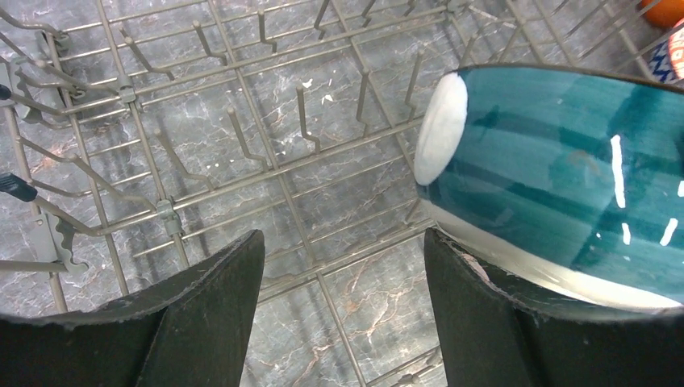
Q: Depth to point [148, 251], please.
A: approximately 28.6 cm
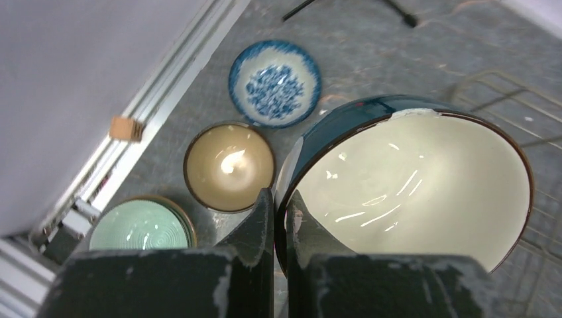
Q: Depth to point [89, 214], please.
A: approximately 40.0 cm
